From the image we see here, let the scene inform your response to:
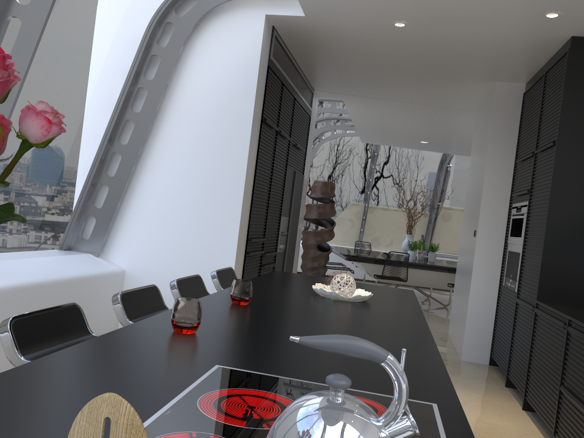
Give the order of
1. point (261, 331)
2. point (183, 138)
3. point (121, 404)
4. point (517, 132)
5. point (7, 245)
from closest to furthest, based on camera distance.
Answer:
1. point (121, 404)
2. point (261, 331)
3. point (7, 245)
4. point (183, 138)
5. point (517, 132)

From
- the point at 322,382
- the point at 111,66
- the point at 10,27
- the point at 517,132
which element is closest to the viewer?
the point at 322,382

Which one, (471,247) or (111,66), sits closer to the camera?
(111,66)

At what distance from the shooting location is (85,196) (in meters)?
4.66

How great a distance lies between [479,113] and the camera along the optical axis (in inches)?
264

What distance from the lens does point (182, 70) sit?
15.3 feet

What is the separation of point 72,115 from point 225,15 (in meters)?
1.52

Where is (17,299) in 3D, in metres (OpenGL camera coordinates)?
(-1.72, -0.51, -3.41)

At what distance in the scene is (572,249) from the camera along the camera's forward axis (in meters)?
4.15

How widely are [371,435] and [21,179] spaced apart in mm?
3709

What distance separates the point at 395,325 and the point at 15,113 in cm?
280

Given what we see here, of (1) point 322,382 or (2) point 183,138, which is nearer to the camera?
(1) point 322,382

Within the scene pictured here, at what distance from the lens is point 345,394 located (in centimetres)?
89

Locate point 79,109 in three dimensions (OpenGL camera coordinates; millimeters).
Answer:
(-1619, 833, -4145)

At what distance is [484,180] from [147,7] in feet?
11.9

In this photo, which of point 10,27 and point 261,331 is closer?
point 261,331

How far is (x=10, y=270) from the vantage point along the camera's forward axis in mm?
3560

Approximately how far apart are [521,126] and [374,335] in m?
4.22

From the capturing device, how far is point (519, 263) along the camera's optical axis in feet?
15.8

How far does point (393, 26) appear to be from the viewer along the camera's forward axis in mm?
4449

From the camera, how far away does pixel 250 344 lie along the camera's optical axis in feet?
5.53

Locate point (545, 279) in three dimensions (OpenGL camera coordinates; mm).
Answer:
(1941, -467, -4185)

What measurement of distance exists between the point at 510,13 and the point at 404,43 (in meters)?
1.06
